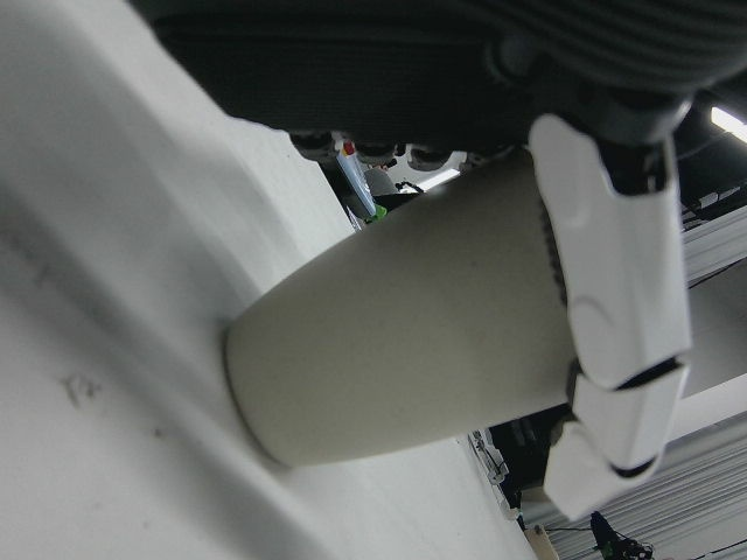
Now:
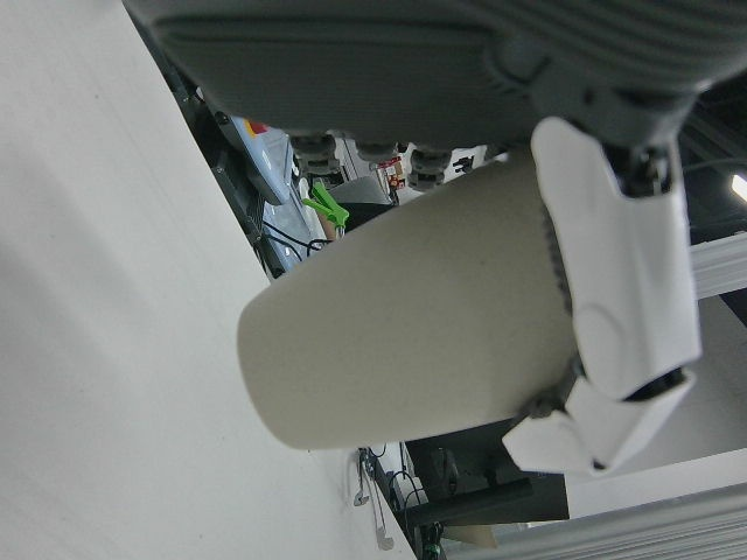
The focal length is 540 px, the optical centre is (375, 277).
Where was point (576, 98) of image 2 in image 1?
on the gripper
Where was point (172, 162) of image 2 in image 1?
[327, 201]
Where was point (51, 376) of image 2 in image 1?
hidden
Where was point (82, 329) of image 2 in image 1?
hidden
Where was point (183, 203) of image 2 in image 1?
[343, 237]
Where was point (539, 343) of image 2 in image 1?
moved
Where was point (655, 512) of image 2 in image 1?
[697, 442]
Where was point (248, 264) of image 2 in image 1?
hidden
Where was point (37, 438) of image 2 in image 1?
[389, 472]
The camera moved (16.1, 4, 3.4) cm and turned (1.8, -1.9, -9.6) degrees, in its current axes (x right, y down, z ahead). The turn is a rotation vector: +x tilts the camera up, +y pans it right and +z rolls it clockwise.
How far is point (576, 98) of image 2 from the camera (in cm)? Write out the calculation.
Same point in image 1: it moves with the camera, so can't triangulate
Depth by eye ≈ 7.4 cm
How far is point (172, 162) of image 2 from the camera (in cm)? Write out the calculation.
Same point in image 1: (327, 201)
Lens distortion: small
Without the rotation = (327, 201) rotated by (-1.8, 1.9, 9.6) degrees = (357, 213)
Disparity in x = 357 − 172 = 185 px
Pixels from centre = 357 − 375 = -18 px
Depth = (focal length × move right − pixels from centre × move ahead) ÷ disparity = (540 × 16.1 − (-18) × 3.4) ÷ 185 = (8694 − (-61.2)) ÷ 185 = 8755.2 ÷ 185 = 47.3 cm
